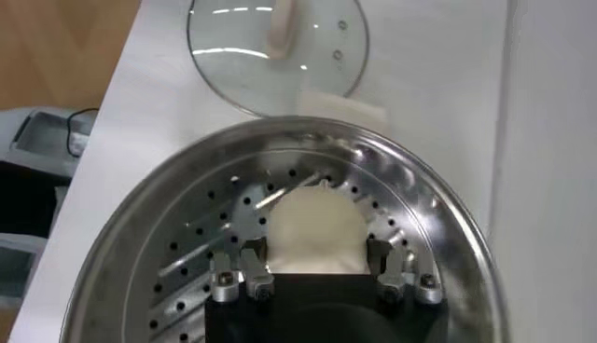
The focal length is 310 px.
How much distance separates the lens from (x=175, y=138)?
438 mm

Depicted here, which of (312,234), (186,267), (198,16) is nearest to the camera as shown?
(312,234)

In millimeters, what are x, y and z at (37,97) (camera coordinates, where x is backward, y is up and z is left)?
(-1141, 289, 983)

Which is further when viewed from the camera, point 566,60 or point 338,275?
point 566,60

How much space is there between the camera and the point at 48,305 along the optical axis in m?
0.376

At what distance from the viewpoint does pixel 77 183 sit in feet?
1.344

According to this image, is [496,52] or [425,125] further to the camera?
[496,52]

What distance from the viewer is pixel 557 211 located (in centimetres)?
48.1

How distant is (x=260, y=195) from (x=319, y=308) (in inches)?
6.53

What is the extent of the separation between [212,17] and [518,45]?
530mm

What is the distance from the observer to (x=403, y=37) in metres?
0.520

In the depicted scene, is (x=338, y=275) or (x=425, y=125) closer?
(x=338, y=275)

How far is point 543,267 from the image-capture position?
18.20 inches

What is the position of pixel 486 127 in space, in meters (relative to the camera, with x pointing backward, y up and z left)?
(-0.510, 0.080, -0.306)

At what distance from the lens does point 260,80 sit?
466 mm

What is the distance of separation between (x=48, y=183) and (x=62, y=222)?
55.2 cm

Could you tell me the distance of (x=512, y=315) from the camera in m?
0.442

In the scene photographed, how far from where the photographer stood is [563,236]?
0.476 m

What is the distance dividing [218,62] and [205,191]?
0.261 m

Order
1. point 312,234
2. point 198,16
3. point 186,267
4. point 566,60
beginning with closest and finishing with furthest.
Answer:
1. point 312,234
2. point 186,267
3. point 198,16
4. point 566,60

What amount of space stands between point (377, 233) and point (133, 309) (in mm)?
220

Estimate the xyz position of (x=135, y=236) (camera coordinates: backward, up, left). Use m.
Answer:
(-0.237, -0.047, 0.128)

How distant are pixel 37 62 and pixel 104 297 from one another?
137.5cm
